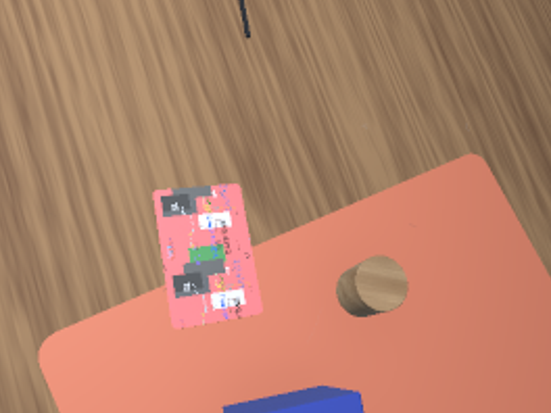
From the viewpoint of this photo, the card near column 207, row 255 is 0.26 metres away.
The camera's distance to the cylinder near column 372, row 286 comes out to 0.24 metres.
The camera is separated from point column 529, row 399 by 0.27 metres.
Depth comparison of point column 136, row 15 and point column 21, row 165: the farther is point column 136, row 15.
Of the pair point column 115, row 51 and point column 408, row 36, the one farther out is point column 408, row 36.
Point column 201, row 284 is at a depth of 0.25 metres.
